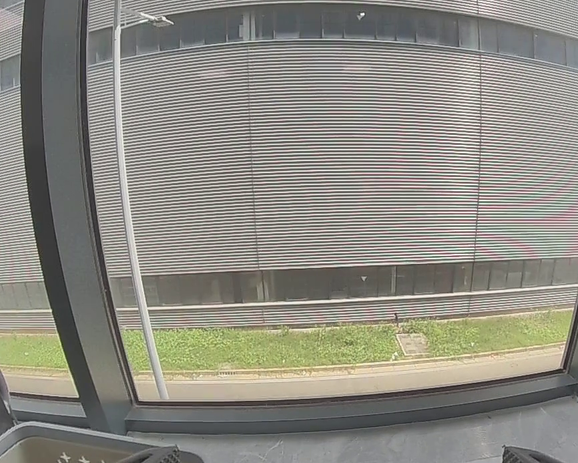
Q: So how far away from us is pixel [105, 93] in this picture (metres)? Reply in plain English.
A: The estimated depth of pixel [105, 93] from the camera is 0.79 m.
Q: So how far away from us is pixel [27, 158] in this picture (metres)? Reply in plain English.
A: The estimated depth of pixel [27, 158] from the camera is 0.68 m.
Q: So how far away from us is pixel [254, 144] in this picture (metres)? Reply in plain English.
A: The estimated depth of pixel [254, 144] from the camera is 0.81 m.
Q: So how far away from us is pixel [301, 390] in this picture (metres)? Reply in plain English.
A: The estimated depth of pixel [301, 390] from the camera is 0.92 m.
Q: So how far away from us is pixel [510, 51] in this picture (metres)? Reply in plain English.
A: The estimated depth of pixel [510, 51] from the camera is 0.74 m.
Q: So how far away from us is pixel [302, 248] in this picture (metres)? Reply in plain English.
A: The estimated depth of pixel [302, 248] from the camera is 0.85 m.
